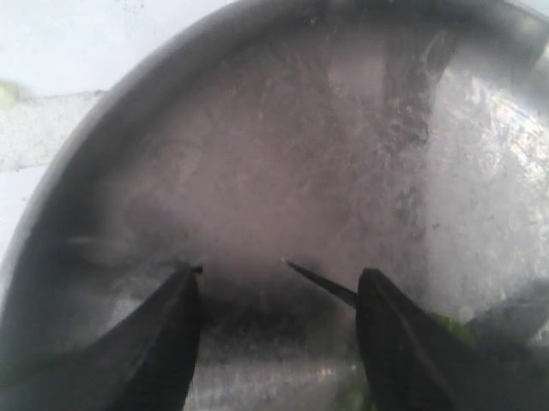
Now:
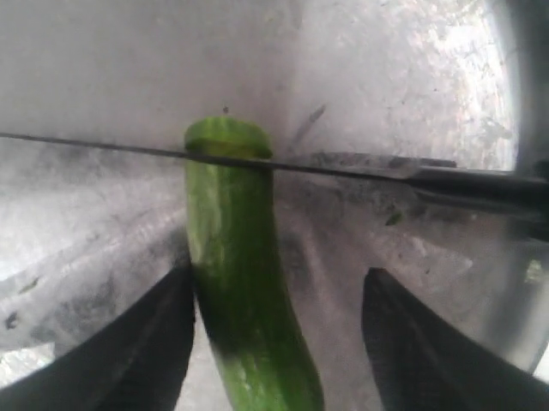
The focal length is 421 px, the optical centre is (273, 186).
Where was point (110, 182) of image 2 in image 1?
[285, 351]
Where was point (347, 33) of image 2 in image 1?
[498, 245]
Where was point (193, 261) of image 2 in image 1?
out of view
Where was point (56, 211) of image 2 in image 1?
[239, 370]
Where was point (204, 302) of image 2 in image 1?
moved
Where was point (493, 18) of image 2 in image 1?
out of view
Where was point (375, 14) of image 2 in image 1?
[524, 231]
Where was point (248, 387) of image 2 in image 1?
out of view
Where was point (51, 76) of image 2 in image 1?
[261, 253]
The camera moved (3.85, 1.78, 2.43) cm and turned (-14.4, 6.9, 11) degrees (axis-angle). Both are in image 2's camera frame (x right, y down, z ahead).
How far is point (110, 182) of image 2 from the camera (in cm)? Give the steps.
Match in image 1: (285, 351)
Lens distortion: small
Without the rotation = (285, 351) rotated by (14.4, -6.9, -11) degrees = (255, 238)
Disparity in x = 255 − 110 = 145 px
Pixels from centre = 255 − 273 = -18 px
Depth = (focal length × move right − pixels from centre × move ahead) / disparity = (421 × 3.85 − (-18) × 2.43) / 145 = (1620.85 − (-43.74)) / 145 = 1664.59 / 145 = 11.5 cm
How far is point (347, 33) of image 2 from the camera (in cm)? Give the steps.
Match in image 1: (498, 245)
Lens distortion: small
Without the rotation = (498, 245) rotated by (14.4, -6.9, -11) degrees = (435, 101)
Disparity in x = 435 − 347 = 88 px
Pixels from centre = 435 − 273 = 162 px
Depth = (focal length × move right − pixels from centre × move ahead) / disparity = (421 × 3.85 − 162 × 2.43) / 88 = (1620.85 − 393.66) / 88 = 1227.19 / 88 = 13.9 cm
